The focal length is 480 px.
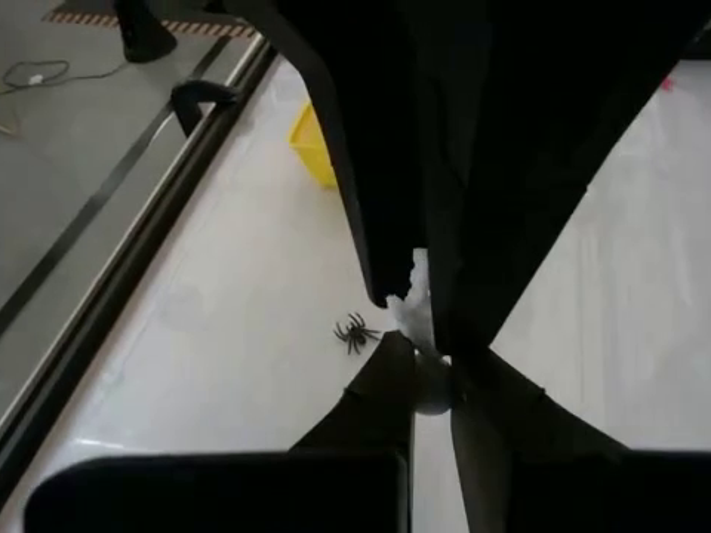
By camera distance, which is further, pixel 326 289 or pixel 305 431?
pixel 326 289

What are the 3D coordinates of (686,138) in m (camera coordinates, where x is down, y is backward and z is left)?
(-0.121, -0.430, -0.312)

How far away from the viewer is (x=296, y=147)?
407 millimetres

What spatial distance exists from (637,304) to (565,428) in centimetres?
32.4

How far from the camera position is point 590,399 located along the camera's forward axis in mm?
298

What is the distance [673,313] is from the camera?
32.5cm

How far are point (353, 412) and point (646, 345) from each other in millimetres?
317

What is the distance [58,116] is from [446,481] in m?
2.613

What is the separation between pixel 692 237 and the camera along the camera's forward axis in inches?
14.20

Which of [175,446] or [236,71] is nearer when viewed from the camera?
[175,446]

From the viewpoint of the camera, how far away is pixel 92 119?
88.84 inches

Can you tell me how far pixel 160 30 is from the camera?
100.48 inches

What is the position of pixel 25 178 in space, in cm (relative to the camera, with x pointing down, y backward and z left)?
(-35.7, -203.2, 133.6)

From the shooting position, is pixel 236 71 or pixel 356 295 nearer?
pixel 356 295

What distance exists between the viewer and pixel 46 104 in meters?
2.389

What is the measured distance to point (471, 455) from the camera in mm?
75

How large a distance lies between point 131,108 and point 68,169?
16.99 inches

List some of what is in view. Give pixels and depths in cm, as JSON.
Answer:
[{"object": "white trinket", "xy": [415, 296], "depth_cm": 10.5}]
